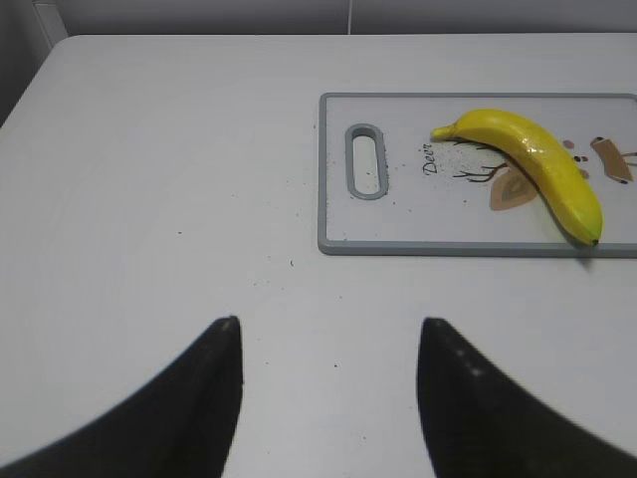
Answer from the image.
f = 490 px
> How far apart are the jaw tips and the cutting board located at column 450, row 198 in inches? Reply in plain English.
The Euclidean distance from the gripper fingertips to the cutting board located at column 450, row 198 is 14.3 in.
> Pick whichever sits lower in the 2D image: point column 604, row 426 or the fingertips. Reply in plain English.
In the 2D image, point column 604, row 426 appears lower than the fingertips.
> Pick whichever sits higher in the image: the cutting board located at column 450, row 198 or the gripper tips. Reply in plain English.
In the image, the cutting board located at column 450, row 198 appears higher than the gripper tips.
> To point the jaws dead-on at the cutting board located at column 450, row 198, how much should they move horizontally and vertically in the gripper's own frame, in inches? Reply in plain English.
To line the gripper up with the cutting board located at column 450, row 198 in its own frame, it should move 4.6 in right and 2.6 in down.
